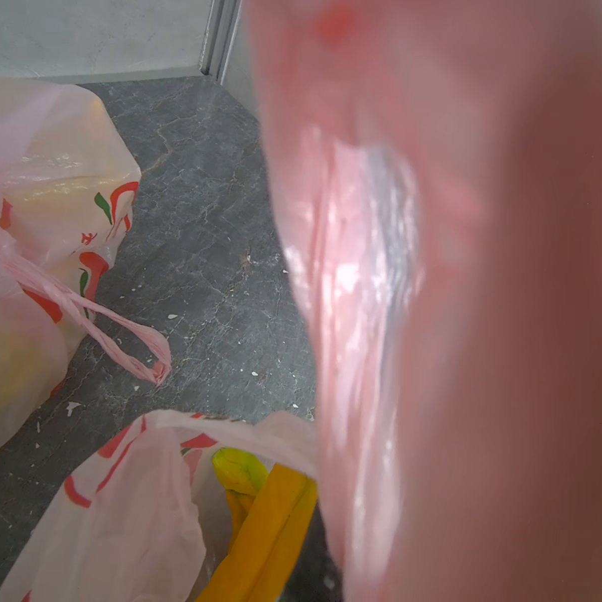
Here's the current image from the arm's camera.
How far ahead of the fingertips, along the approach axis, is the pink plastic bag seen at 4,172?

Roughly 15.7 cm.

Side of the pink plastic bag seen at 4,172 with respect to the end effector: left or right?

Left.

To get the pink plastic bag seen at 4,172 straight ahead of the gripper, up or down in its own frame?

Up.

